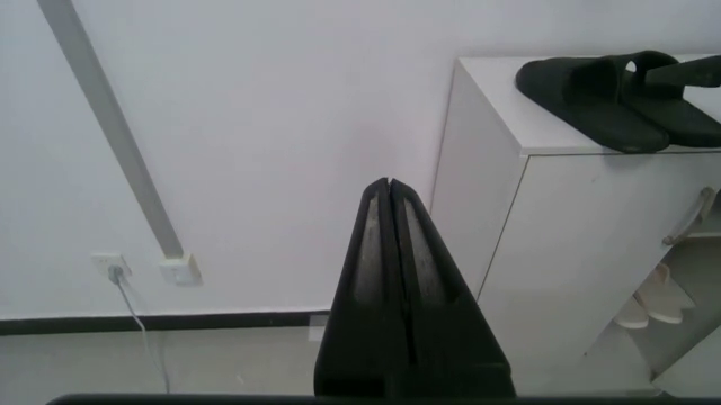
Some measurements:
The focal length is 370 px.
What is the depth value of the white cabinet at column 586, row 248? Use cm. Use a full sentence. From where the picture was taken, the white cabinet at column 586, row 248 is about 42.7 centimetres away.
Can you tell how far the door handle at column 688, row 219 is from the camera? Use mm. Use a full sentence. Looking through the camera, the door handle at column 688, row 219 is about 401 millimetres away.
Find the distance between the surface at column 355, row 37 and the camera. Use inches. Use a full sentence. From where the picture was taken, the surface at column 355, row 37 is about 20.0 inches away.
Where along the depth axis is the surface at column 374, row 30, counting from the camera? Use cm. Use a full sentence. In this image, the depth of the surface at column 374, row 30 is roughly 50.4 centimetres.
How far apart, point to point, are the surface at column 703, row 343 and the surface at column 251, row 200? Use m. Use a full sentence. The surface at column 251, row 200 lies at a distance from the surface at column 703, row 343 of about 0.830 metres.
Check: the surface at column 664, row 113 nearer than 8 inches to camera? no
